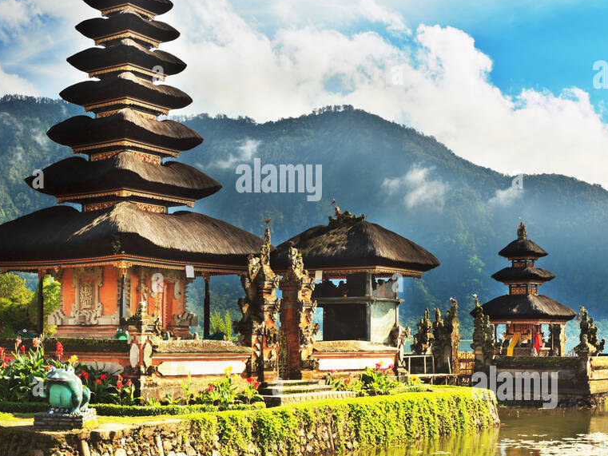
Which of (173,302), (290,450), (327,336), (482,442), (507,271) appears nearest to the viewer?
(290,450)

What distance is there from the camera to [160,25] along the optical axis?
42301mm

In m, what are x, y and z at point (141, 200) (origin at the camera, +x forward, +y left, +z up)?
(37.99, 6.99, 1.20)

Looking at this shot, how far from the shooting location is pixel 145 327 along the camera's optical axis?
81.6 feet

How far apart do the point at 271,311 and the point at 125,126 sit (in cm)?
1267

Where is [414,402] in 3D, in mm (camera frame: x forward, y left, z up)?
(31999, -3927, -6243)

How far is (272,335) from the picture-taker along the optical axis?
3000cm

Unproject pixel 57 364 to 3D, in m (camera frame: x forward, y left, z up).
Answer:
(23.29, 6.49, -3.59)

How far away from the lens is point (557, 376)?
160ft

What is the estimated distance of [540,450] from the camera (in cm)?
3051

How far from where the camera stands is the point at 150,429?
21.3 metres

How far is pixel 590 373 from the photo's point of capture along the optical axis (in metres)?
48.6

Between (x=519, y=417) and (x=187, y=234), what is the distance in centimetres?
1857

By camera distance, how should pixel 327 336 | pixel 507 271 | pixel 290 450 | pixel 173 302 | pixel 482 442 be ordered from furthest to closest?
pixel 507 271, pixel 327 336, pixel 173 302, pixel 482 442, pixel 290 450

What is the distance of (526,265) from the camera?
61714 mm

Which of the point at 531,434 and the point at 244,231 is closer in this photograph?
the point at 531,434

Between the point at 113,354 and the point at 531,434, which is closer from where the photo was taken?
the point at 113,354

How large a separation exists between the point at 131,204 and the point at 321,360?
10.1 metres

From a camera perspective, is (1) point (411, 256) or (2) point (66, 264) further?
(1) point (411, 256)

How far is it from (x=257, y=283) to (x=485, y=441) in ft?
34.6

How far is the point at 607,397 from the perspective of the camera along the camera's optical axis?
2010 inches

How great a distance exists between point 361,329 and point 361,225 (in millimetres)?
5349

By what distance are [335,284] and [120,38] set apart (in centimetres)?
1640
